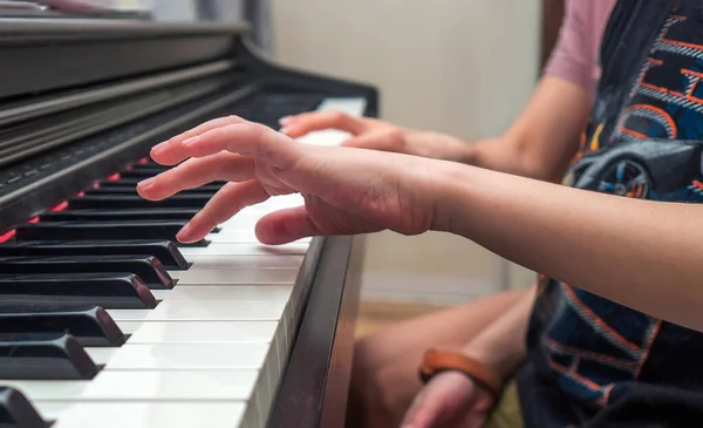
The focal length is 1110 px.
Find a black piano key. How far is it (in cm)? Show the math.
Location: (100, 230)
Endpoints: (15, 232), (186, 223)
Span in the image = √((186 - 15)² + (232 - 223)²) = 171 px
True span ≈ 8.5 cm
Distance = focal length × true span / span in the image = 1110 × 8.5 / 171 = 55.2 cm
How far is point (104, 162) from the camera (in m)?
0.644
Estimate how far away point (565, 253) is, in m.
0.504
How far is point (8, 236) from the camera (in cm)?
53.9
